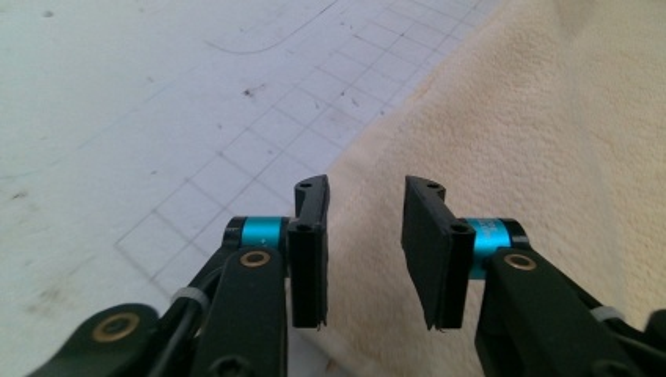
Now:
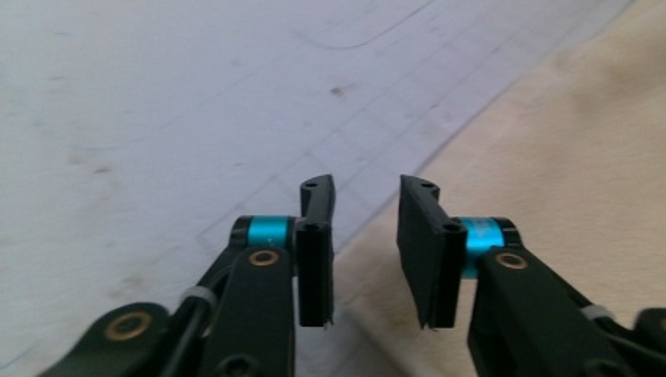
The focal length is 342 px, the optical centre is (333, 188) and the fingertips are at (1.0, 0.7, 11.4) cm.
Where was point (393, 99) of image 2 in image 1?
[302, 93]
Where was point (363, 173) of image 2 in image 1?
[273, 165]
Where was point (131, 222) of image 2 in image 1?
[48, 239]
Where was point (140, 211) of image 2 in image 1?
[57, 228]
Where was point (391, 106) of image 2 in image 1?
[301, 99]
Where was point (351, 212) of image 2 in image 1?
[262, 202]
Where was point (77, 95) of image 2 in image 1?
out of view
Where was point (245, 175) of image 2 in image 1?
[160, 181]
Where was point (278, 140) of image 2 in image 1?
[191, 145]
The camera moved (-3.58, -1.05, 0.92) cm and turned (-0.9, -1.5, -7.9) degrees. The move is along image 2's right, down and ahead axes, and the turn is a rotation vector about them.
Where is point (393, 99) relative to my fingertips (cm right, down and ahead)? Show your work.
Same point in image 1: (302, 93)
Lens distortion: small
Without the rotation = (302, 93) rotated by (0.9, 1.5, 7.9) degrees = (325, 85)
Parallax in x = 325 - 393 = -68 px
Pixels from centre = 325 - 333 = -8 px
Depth = (focal length · move right - pixels from centre · move ahead) / parallax = (342 · (-3.58) - (-8) · 0.92) / (-68) = (-1224.36 - (-7.36)) / (-68) = -1217 / (-68) = 17.9 cm
Right of the camera = (x - centre x) · depth / focal length = (393 - 333) · 17.9 / 342 = 3.1 cm
Down from the camera = (y - centre y) · depth / focal length = (99 - 188) · 17.9 / 342 = -4.7 cm
Offset = (right, down, depth) - fingertips = (3.1, -4.7, 17.9) - (1.0, 0.7, 11.4) = (2.1, -5.4, 6.5) cm
Between the fingers? no
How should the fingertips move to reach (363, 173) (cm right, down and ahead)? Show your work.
Same point in image 1: (273, 165)
Lens distortion: small
Without the rotation = (273, 165) rotated by (0.9, 1.5, 7.9) degrees = (286, 152)
Parallax in x = 286 - 363 = -77 px
Pixels from centre = 286 - 333 = -47 px
Depth = (focal length · move right - pixels from centre · move ahead) / parallax = (342 · (-3.58) - (-47) · 0.92) / (-77) = (-1224.36 - (-43.24)) / (-77) = -1181.12 / (-77) = 15.3 cm
Right of the camera = (x - centre x) · depth / focal length = (363 - 333) · 15.3 / 342 = 1.3 cm
Down from the camera = (y - centre y) · depth / focal length = (173 - 188) · 15.3 / 342 = -0.7 cm
Offset = (right, down, depth) - fingertips = (1.3, -0.7, 15.3) - (1.0, 0.7, 11.4) = (0.3, -1.4, 3.9) cm
Between the fingers? no
